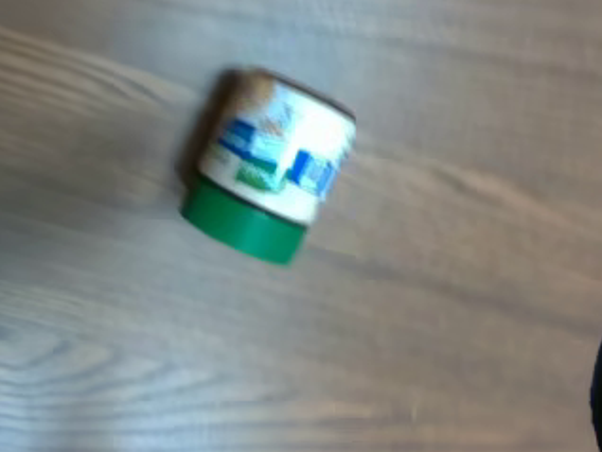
(1) For a two-finger grasp, how wide is the jar?
A. 4.0 cm
B. 6.2 cm
Solution: B
(2) Depth to the jar, please.
A. 29.1 cm
B. 59.2 cm
C. 14.3 cm
D. 120.4 cm
Solution: A
